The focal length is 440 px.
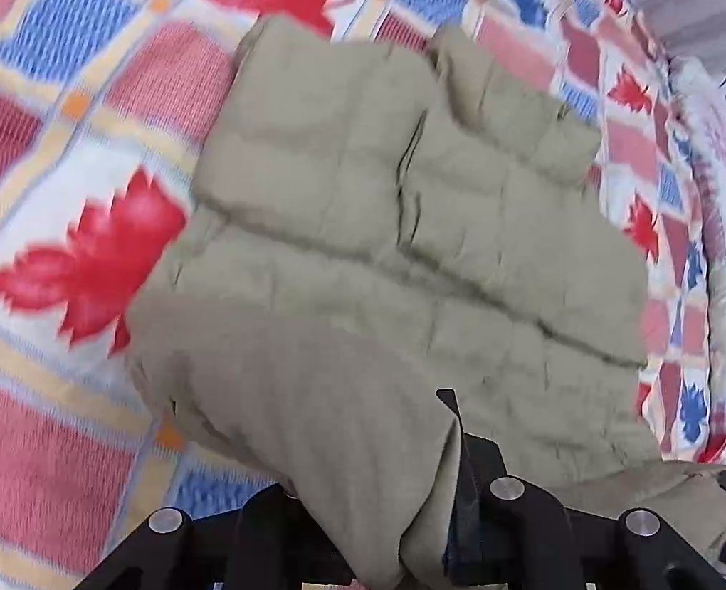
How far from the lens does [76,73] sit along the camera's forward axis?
0.774 ft

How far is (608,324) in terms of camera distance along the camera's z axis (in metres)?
0.46

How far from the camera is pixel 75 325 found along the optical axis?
0.748 feet

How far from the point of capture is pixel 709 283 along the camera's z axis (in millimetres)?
724

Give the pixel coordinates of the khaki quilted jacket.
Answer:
(401,244)

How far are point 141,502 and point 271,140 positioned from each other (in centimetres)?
25.1

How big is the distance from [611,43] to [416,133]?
25.58 inches

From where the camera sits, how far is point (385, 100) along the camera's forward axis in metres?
0.34

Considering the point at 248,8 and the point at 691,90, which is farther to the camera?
the point at 691,90

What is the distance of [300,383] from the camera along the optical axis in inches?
3.42

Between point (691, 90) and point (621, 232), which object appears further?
point (691, 90)

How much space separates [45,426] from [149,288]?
112mm

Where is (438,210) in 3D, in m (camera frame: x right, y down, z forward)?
(0.062, -0.069, 0.351)

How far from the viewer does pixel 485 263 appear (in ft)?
1.23

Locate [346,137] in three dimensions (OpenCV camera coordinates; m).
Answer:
(-0.014, -0.118, 0.314)

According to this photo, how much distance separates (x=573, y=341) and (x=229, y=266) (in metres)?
0.35

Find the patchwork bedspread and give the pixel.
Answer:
[9,145]

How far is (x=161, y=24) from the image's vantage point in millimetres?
275

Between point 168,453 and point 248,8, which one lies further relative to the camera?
point 248,8
